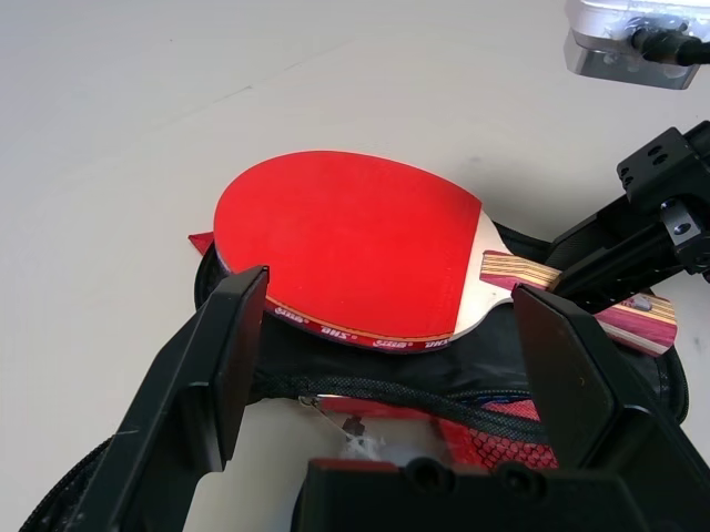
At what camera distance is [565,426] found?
95 mm

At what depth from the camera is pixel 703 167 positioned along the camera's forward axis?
0.531 feet

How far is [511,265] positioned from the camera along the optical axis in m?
0.238

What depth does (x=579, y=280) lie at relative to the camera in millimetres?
209

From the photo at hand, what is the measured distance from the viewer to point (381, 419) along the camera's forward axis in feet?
0.712

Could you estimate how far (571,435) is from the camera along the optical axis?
3.60 inches

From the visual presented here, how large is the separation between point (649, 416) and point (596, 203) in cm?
27.8

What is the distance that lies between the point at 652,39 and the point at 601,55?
0.054ft

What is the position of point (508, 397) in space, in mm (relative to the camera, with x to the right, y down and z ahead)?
(74, 63, 212)

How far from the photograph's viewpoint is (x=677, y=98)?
0.381 m

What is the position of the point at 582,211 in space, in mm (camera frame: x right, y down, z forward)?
(162, -41, 311)

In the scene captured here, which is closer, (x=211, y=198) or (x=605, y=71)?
(x=605, y=71)

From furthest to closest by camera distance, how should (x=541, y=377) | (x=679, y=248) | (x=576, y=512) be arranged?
1. (x=679, y=248)
2. (x=541, y=377)
3. (x=576, y=512)

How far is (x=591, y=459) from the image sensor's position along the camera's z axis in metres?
0.085

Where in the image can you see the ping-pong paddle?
(350, 249)

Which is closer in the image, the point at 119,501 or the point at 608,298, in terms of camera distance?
the point at 119,501
